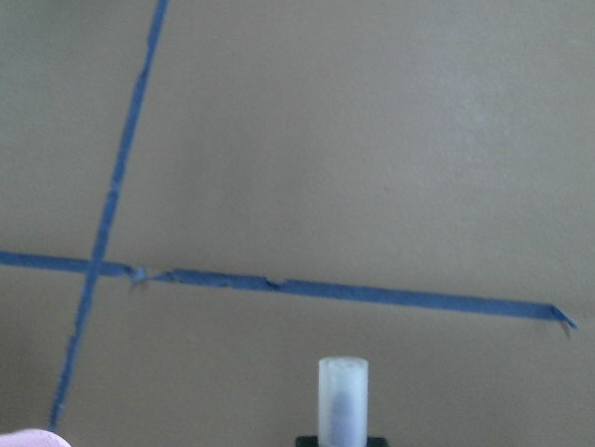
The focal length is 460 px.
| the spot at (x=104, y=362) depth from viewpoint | 309 mm |
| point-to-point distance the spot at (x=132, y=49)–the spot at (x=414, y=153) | 256 mm |
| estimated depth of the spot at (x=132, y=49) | 397 mm |
